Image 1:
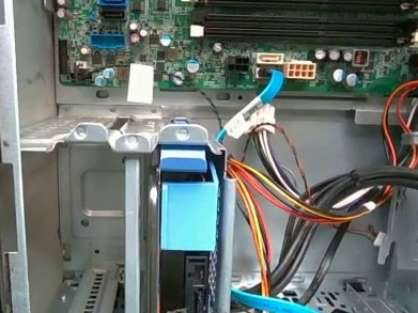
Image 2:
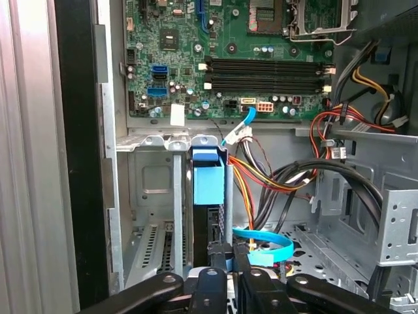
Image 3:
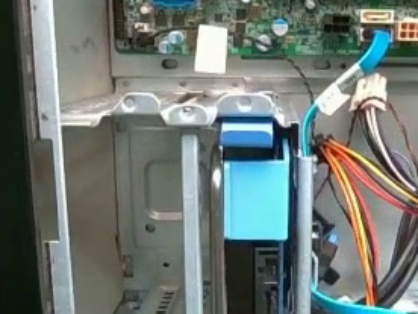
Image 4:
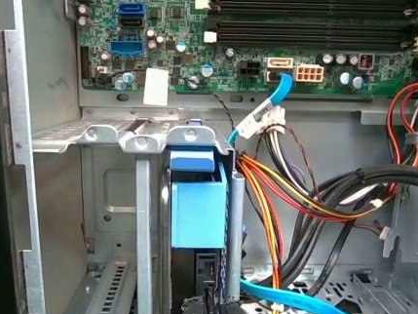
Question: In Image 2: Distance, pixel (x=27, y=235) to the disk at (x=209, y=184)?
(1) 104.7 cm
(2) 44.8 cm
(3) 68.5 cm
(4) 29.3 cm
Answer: 4

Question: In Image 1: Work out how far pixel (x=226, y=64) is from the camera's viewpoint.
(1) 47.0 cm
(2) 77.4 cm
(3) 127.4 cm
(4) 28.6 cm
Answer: 4

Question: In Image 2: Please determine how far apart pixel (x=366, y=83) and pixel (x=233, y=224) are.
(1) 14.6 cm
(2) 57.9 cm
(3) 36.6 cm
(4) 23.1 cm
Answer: 4

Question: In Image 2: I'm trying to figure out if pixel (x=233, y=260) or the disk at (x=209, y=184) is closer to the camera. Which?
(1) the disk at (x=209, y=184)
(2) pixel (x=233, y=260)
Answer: 2

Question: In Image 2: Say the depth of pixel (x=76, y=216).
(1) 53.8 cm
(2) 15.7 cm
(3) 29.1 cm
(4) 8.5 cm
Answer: 2

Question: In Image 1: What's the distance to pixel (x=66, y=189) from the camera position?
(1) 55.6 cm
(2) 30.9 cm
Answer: 2

